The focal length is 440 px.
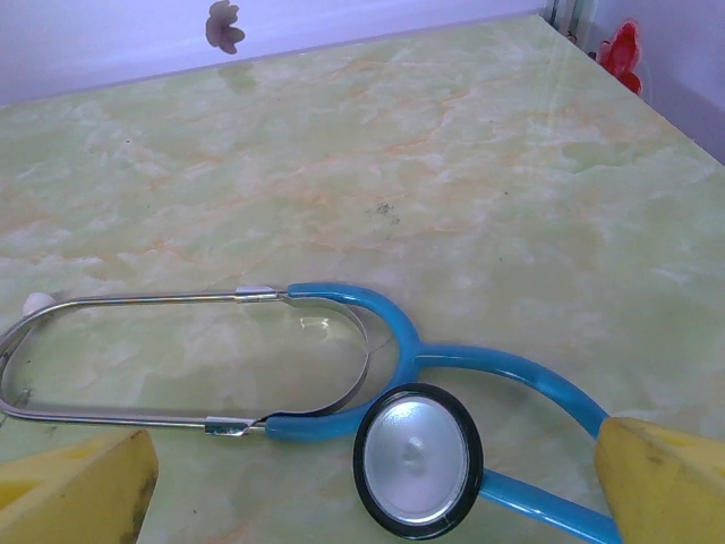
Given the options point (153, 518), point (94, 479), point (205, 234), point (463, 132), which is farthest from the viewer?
point (463, 132)

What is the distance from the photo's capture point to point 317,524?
0.468 ft

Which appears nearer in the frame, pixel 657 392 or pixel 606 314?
pixel 657 392

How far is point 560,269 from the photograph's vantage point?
0.667ft

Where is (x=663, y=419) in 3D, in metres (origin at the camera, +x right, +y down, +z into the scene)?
(0.106, 0.052, 0.155)

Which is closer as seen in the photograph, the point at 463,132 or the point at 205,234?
the point at 205,234

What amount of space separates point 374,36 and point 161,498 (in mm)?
396

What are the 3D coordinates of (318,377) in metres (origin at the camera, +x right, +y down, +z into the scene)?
(-0.019, 0.042, 0.177)

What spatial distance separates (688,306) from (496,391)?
0.308 feet

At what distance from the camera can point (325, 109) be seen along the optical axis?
0.317 meters

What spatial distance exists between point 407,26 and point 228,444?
1.284ft

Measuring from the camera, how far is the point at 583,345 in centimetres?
17.7

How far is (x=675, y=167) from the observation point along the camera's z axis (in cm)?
24.4

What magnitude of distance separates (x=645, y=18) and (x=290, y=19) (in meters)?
0.295

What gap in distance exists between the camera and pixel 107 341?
0.649 ft

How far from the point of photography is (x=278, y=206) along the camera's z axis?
0.249 m

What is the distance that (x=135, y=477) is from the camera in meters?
0.087
